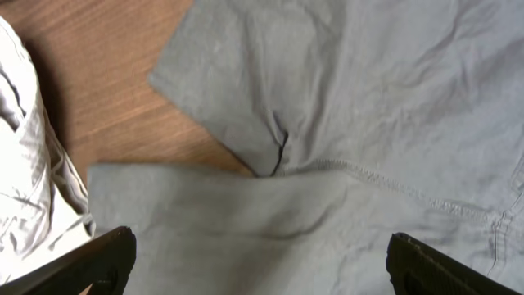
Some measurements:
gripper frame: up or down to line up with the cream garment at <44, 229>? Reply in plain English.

To aim directly at the cream garment at <44, 229>, the end effector must shift, in its own frame, down.

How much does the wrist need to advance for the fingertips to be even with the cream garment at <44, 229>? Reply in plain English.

The cream garment at <44, 229> lies ahead of the gripper tips, along the gripper axis, by 5.0 in.

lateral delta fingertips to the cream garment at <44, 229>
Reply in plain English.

The off-center distance of the cream garment at <44, 229> from the gripper centerline is 8.5 in left.

